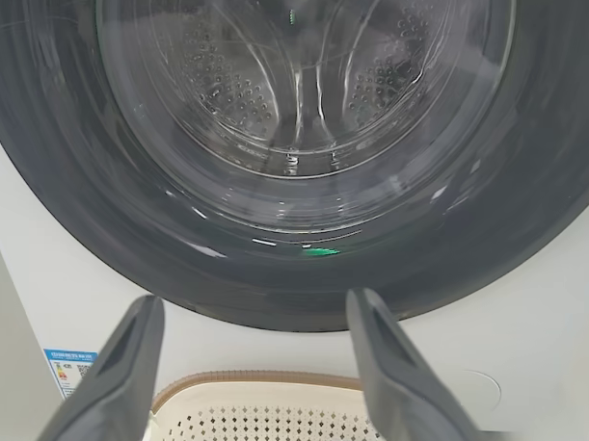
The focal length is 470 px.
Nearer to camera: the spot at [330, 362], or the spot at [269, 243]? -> The spot at [269, 243]
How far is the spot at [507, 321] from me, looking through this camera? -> 50.3 cm
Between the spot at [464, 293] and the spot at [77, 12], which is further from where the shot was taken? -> The spot at [464, 293]
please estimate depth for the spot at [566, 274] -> 47.3 cm
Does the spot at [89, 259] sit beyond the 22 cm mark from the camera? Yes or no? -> Yes
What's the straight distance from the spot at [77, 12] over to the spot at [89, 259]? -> 23.7 cm
